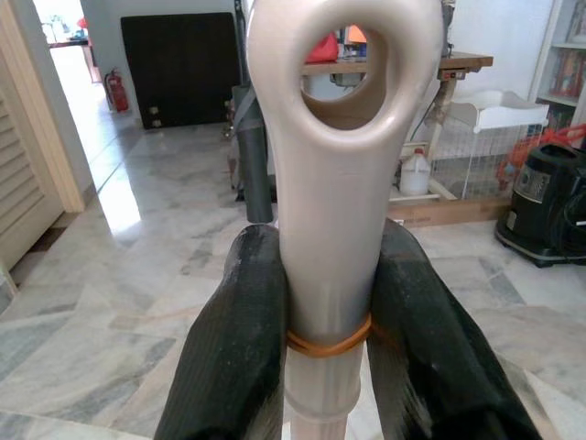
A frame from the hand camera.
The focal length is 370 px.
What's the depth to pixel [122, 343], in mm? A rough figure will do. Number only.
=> 1141
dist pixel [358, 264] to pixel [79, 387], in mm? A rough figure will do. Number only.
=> 1197
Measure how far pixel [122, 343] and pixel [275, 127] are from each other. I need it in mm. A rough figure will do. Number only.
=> 1265
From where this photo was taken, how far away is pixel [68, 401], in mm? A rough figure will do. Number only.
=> 974
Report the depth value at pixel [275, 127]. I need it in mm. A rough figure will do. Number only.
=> 60
